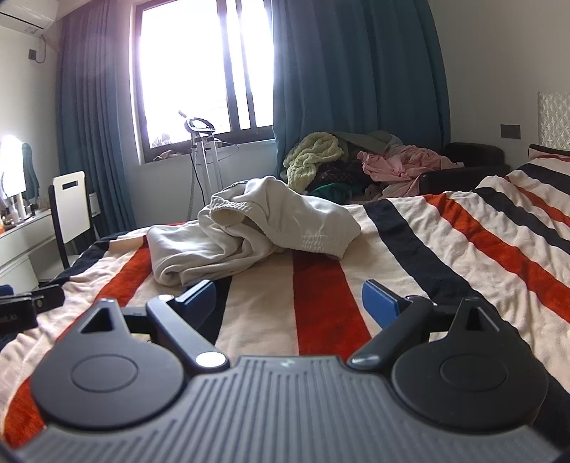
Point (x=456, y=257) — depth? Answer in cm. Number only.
44.0

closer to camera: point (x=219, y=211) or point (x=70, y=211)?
point (x=219, y=211)

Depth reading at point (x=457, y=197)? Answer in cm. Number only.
67.7

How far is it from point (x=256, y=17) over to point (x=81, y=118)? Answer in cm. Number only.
161.4

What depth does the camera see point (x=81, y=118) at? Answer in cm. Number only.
150.3

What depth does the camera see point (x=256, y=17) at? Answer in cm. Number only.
161.1

